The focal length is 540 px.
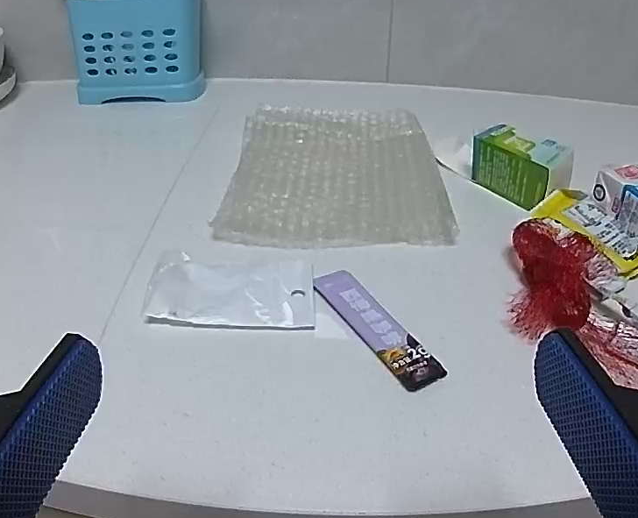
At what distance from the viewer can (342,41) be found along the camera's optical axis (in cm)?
62.4

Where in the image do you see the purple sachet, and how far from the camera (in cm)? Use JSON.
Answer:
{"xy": [379, 332], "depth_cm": 30.7}

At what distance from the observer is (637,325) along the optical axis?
284mm

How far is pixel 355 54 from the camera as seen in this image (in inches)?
25.00

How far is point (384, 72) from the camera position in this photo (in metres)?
0.646

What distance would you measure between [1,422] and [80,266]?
0.292 m

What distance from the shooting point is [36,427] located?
0.081 meters

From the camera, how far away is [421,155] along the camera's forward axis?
18.37 inches

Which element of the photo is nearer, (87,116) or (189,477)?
(189,477)

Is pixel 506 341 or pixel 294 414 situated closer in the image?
pixel 294 414

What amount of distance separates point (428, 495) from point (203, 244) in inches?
9.02

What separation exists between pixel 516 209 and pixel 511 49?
31.2cm

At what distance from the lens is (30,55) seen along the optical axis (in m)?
0.634

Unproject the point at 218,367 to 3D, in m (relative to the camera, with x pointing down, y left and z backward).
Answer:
(0.059, 0.053, -0.283)

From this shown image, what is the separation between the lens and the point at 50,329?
297mm

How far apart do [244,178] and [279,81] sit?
26.6 centimetres

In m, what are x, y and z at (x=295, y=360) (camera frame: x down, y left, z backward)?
(0.055, 0.012, -0.291)

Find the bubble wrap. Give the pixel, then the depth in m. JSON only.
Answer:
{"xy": [338, 188], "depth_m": 0.430}

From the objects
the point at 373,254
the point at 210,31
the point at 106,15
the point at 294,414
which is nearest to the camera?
the point at 294,414

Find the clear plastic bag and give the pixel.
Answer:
(229, 290)
